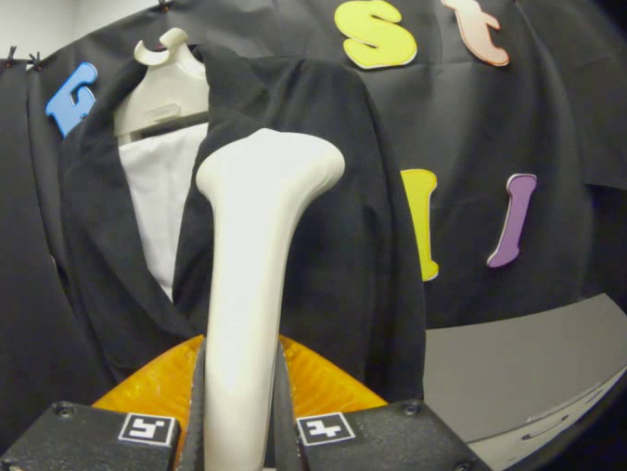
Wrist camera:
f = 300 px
Input: In this photo, does the steamer seen at 249,270 lie less than 62 mm from the point the shot was taken from?
Output: No.
Input: In this photo, does the black jacket seen at 107,252 lie less than 500 mm from the point the shot was taken from?
Output: Yes.
Input: In this photo, does the spot at 129,338 lie less than 600 mm from the point the shot was taken from?
Output: Yes.
Input: In this photo, does the spot at 297,116 lie less than 100 mm from the point the shot was taken from?
Output: No.
